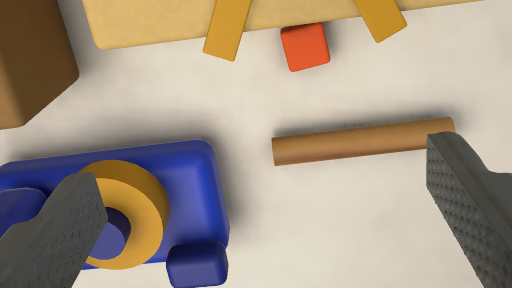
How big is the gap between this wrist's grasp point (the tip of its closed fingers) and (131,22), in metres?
0.193

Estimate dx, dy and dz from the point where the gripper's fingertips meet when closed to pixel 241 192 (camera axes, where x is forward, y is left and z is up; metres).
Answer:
(0.377, 0.017, -0.043)

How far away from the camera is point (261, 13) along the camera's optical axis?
12.17 inches

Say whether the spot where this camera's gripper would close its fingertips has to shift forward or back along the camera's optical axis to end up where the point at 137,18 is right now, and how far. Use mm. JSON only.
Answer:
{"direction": "forward", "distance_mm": 148}

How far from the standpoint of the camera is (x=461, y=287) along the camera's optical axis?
590 millimetres

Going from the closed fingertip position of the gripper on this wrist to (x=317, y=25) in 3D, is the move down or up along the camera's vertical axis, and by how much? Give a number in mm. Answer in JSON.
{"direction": "up", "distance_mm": 119}

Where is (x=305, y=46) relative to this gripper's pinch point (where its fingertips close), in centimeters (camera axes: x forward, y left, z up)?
(28.0, -4.5, 10.1)

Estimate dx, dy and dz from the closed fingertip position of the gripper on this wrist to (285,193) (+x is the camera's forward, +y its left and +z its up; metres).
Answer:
(0.376, -0.032, -0.044)

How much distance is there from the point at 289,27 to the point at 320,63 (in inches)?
1.74

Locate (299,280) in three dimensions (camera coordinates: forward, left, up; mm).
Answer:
(593, -53, -168)

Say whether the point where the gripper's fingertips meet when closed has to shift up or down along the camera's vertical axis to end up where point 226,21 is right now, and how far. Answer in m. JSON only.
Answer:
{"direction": "up", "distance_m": 0.090}

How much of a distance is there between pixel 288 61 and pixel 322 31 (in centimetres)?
4.1

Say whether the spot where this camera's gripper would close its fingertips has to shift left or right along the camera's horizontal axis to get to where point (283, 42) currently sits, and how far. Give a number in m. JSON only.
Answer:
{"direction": "right", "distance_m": 0.024}

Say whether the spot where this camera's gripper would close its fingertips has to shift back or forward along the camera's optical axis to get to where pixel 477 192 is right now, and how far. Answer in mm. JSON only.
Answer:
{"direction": "back", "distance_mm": 43}

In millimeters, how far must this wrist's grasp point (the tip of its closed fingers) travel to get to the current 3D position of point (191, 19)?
179

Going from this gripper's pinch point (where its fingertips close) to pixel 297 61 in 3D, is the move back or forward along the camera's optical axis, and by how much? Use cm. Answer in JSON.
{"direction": "forward", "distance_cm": 28.6}

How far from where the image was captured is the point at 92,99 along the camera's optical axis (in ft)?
1.635

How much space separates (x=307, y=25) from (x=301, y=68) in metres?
0.040

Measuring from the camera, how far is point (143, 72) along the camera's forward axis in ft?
1.589

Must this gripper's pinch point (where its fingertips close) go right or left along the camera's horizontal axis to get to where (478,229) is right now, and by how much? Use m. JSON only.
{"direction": "right", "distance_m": 0.052}
